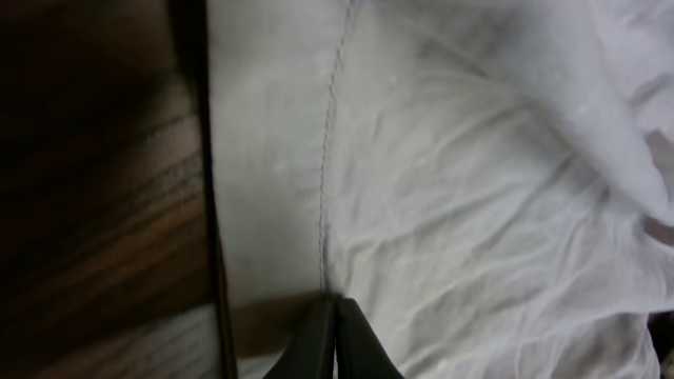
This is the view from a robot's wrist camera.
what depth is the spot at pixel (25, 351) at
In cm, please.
6.8 centimeters.
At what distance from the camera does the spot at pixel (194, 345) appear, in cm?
8.9 centimeters.
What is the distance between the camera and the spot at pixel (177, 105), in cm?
7.3 centimeters.
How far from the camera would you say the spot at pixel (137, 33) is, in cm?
6.6 centimeters.
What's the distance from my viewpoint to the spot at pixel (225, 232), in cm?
8.6 centimeters.
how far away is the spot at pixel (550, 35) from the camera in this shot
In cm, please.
12.8 centimeters.
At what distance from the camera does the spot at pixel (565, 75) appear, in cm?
14.1 centimeters.
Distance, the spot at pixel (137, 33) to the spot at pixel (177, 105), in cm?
1.5 centimeters.
